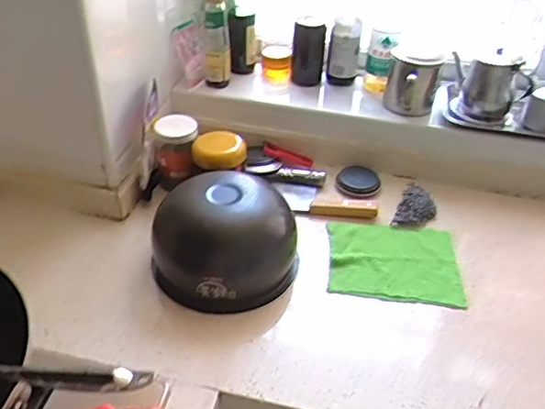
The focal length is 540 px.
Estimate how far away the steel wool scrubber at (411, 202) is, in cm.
95.4
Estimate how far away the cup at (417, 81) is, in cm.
102.7
